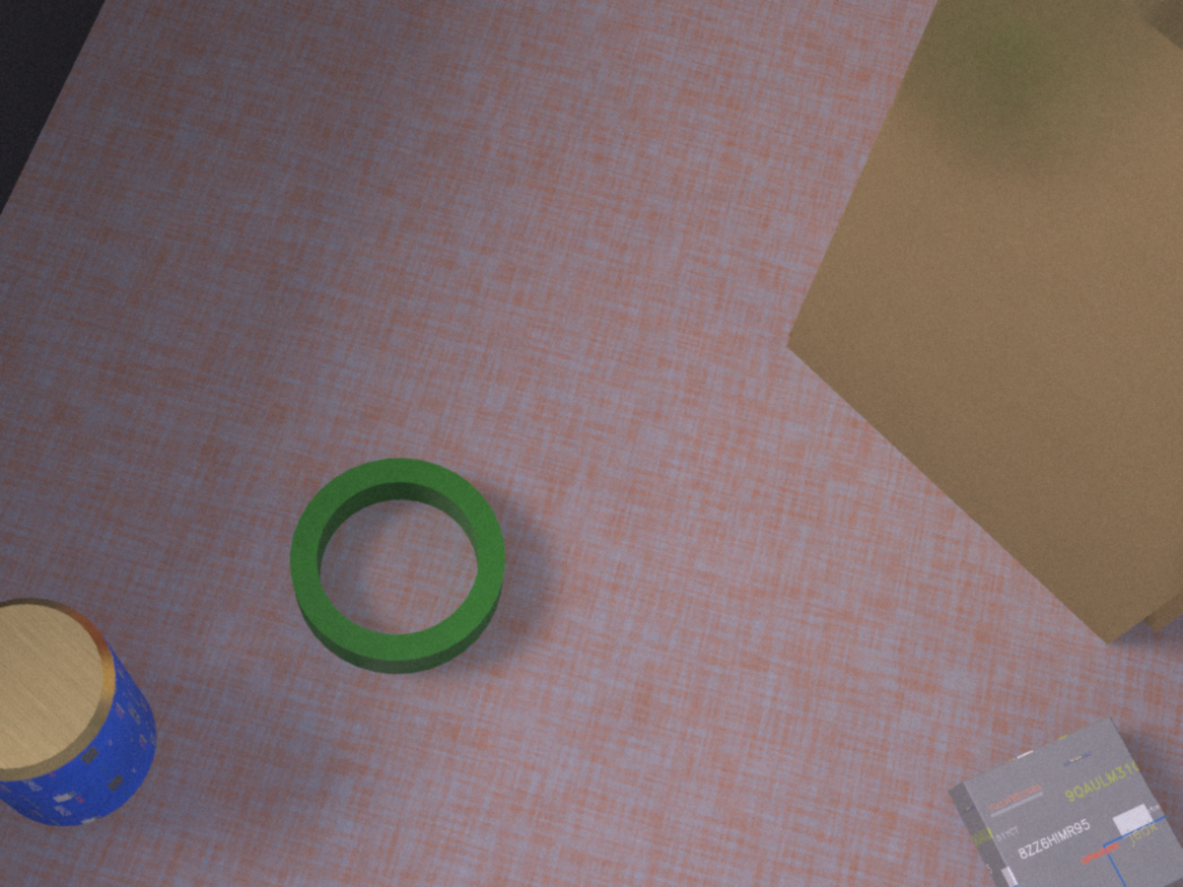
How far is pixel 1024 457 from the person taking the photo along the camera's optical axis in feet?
2.416

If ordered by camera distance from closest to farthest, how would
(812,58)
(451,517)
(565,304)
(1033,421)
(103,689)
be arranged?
1. (103,689)
2. (1033,421)
3. (451,517)
4. (565,304)
5. (812,58)

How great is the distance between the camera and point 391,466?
0.767 meters

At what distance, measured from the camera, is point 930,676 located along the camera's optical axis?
775mm

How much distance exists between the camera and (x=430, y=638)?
2.413ft

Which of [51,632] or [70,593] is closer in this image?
[51,632]

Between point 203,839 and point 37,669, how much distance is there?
0.131 m

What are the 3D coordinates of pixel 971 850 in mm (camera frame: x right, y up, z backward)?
(178, -190, -743)

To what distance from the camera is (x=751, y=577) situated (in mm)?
787

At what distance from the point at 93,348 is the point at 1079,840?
53.3 centimetres

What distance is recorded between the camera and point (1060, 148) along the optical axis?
585 millimetres

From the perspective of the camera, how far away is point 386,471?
0.766 meters

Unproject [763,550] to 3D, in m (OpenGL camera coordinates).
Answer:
(0.086, -0.053, -0.793)

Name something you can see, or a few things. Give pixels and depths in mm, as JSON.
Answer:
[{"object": "can", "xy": [67, 717], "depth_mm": 621}]

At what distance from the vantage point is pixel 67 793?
25.71 inches

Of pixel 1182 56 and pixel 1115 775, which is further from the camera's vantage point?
pixel 1115 775

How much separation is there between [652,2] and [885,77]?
14.2cm

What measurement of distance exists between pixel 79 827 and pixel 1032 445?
1.520 ft
